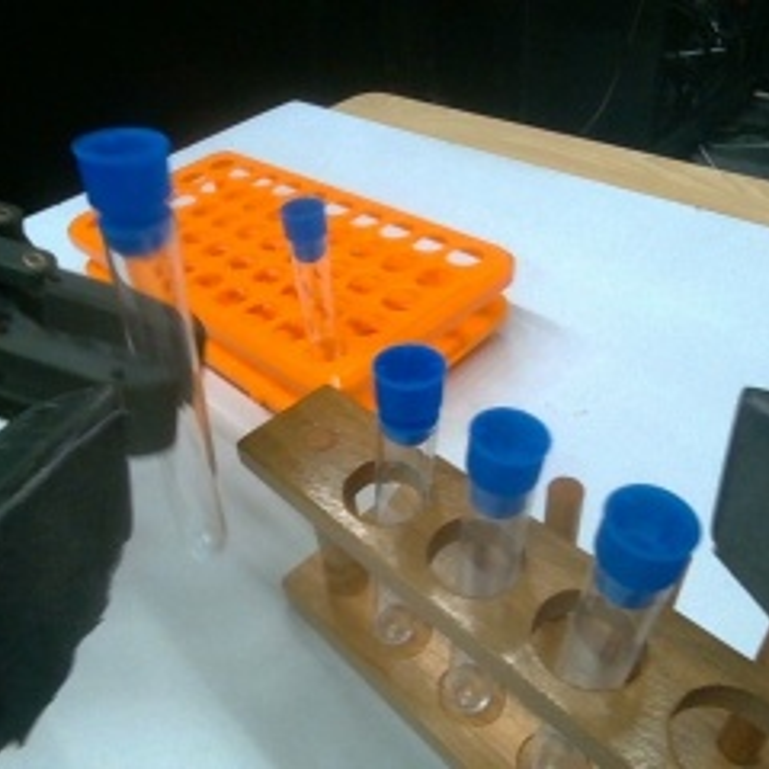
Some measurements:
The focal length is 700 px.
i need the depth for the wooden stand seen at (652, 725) The depth is 12.8 centimetres.
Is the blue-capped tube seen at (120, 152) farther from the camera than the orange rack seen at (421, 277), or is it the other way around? The orange rack is further.
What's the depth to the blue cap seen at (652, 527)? The camera is 12.1 centimetres from the blue cap seen at (652, 527).
